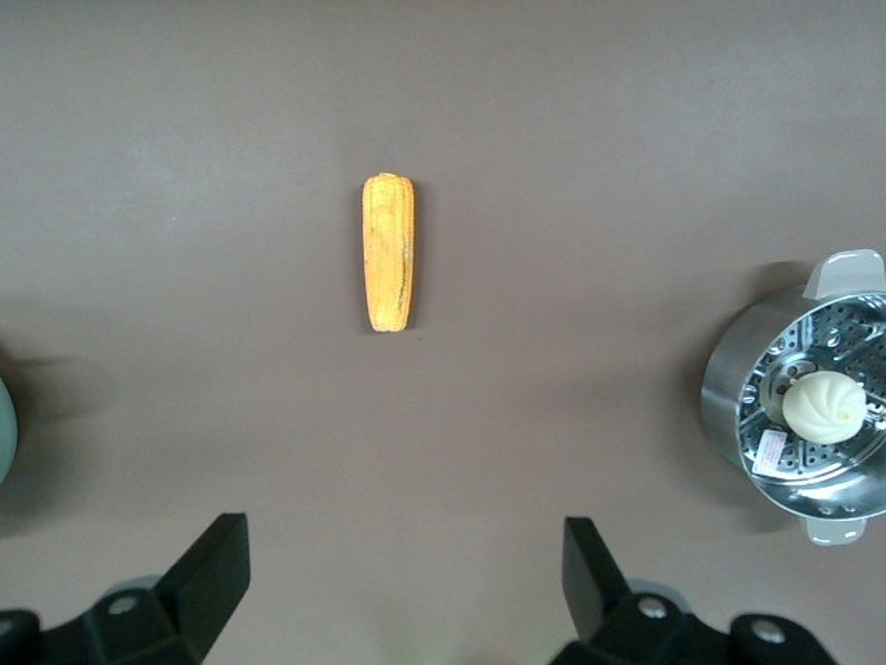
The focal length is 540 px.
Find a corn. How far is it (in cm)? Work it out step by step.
Position in the image: (389, 200)
Edge pixels: (388, 173), (388, 330)
Size in pixels = 330 - 173 = 157 px
True size ~ 15.2 cm
Depth = focal length * true size / size in pixels = 540 * 15.2 / 157 = 52.3 cm
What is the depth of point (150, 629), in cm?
9.9
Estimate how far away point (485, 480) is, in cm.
61.8
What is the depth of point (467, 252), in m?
0.562
